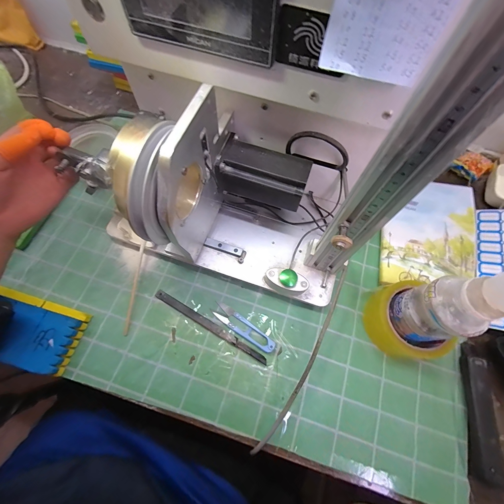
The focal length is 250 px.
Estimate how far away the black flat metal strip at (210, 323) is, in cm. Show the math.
Opposite edges: (157, 293), (266, 361)
Physical size ≈ 17.9 cm
Size in pixels = √((266 - 157)² + (361 - 293)²) = 128 px
Depth = focal length · physical size / size in pixels = 250 · 17.9 / 128 = 35.0 cm
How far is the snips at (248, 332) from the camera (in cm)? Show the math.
Opposite edges: (213, 311), (271, 353)
Physical size ≈ 9.9 cm
Size in pixels = √((271 - 213)² + (353 - 311)²) = 72 px
Depth = focal length · physical size / size in pixels = 250 · 9.9 / 72 = 34.4 cm
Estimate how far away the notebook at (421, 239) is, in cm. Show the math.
Opposite edges: (431, 182), (431, 280)
Physical size ≈ 15.6 cm
Size in pixels = 280 - 182 = 98 px
Depth = focal length · physical size / size in pixels = 250 · 15.6 / 98 = 39.8 cm
